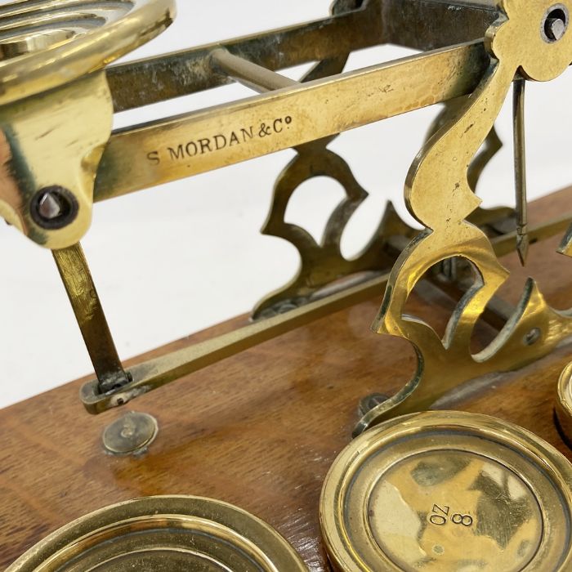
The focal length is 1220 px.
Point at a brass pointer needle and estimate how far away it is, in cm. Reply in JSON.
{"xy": [520, 167], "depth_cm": 31.5}
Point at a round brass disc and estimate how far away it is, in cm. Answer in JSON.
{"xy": [163, 540], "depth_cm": 28.3}
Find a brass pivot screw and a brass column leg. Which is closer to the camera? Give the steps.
Brass pivot screw: pixel (53, 207), depth ~ 25.4 cm
Brass column leg: pixel (90, 316), depth ~ 29.8 cm
Compare the depths: 25.4 < 29.8
Answer: brass pivot screw
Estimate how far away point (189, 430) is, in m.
0.331
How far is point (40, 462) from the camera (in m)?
0.326
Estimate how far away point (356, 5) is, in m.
0.358
